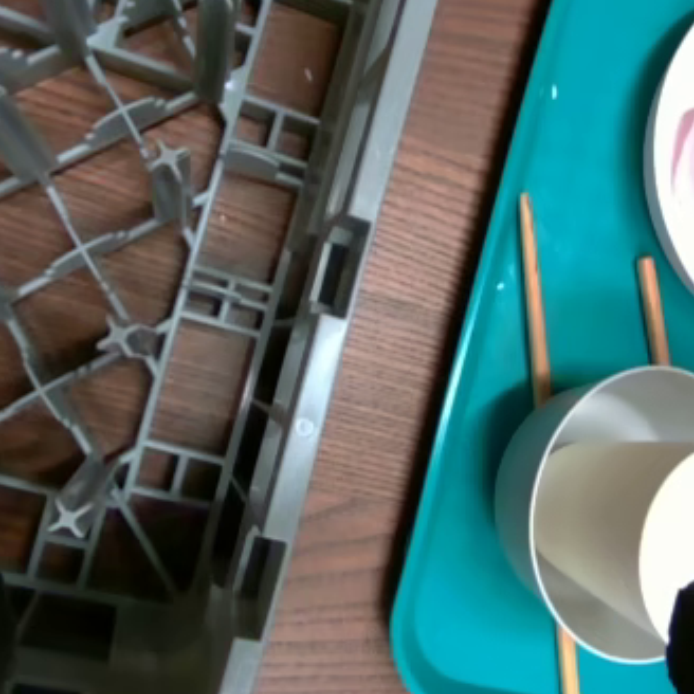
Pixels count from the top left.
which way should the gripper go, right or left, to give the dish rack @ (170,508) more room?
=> right
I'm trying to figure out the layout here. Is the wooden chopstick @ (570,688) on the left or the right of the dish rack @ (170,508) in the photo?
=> right
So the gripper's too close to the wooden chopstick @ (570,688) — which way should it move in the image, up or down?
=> up
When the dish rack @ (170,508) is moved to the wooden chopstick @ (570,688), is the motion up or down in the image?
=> down
